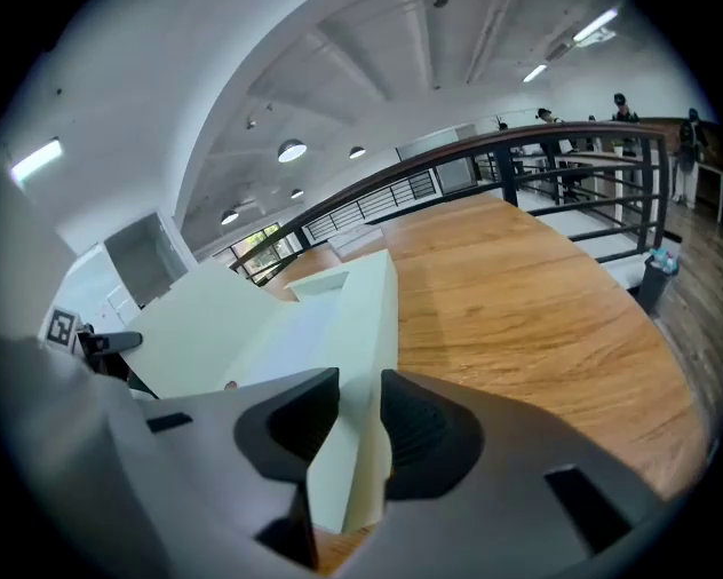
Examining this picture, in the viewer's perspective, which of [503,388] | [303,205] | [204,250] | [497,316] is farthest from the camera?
[303,205]

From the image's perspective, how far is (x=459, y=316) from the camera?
0.19 meters

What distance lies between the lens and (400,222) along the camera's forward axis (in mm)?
660

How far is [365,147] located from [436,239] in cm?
727.1

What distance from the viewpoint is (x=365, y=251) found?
535 millimetres

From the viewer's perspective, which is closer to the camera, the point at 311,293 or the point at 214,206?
the point at 311,293

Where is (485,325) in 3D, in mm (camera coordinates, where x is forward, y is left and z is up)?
(160, -134, -40)

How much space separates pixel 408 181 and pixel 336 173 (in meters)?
2.99

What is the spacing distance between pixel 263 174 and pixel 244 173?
863 millimetres

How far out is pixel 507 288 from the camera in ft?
0.59

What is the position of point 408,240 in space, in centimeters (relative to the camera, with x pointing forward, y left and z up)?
(45.4, -13.2, 13.5)

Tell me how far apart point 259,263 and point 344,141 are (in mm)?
5958

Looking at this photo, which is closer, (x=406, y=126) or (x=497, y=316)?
(x=497, y=316)

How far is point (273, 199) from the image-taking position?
5.28 metres

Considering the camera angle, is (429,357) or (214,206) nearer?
(429,357)

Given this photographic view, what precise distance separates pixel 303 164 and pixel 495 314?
7.78 m

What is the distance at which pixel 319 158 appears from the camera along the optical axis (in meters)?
5.80

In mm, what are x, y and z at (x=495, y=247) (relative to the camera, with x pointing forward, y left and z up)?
(254, -240, 73)

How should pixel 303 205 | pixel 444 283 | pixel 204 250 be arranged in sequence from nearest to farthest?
pixel 444 283, pixel 204 250, pixel 303 205

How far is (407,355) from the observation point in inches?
7.06

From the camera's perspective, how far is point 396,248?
44.5 cm

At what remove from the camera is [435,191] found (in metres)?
5.51

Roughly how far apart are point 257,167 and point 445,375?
20.821ft
